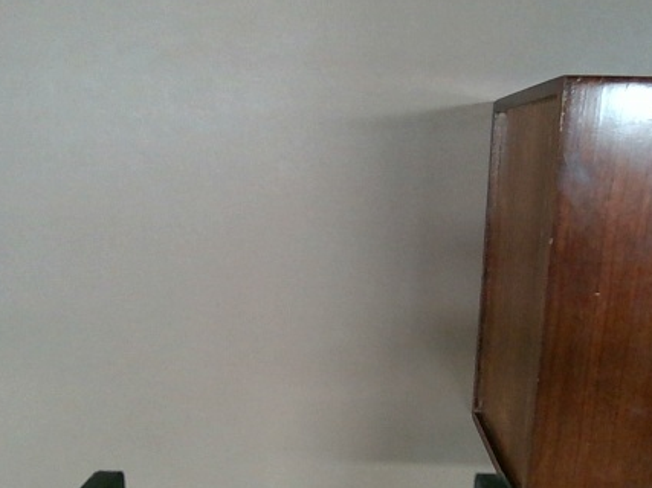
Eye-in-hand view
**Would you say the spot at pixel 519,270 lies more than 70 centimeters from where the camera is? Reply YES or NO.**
NO

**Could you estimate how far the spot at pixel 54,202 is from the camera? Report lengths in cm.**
64.6 centimeters

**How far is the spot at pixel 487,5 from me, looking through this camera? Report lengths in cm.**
59.6 centimeters

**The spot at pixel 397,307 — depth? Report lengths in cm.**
64.4 centimeters

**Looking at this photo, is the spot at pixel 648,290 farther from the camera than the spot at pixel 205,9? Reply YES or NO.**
NO

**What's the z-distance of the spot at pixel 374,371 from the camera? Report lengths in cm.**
65.6 centimeters

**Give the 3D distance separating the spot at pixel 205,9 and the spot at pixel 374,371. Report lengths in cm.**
41.9 centimeters

